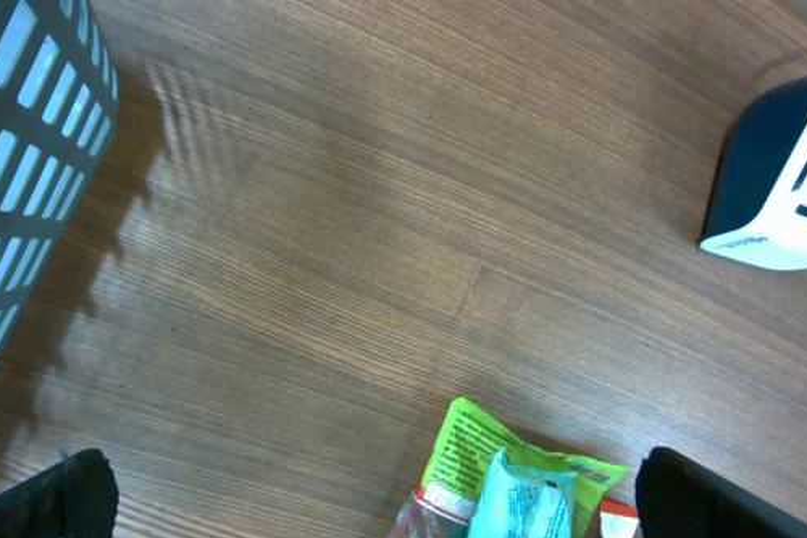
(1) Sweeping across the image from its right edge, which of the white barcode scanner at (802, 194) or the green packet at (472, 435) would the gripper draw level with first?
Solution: the white barcode scanner
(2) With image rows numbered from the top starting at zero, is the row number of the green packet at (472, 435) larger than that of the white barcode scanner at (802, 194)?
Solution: yes
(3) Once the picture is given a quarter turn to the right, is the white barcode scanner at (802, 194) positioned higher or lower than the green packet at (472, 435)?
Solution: lower
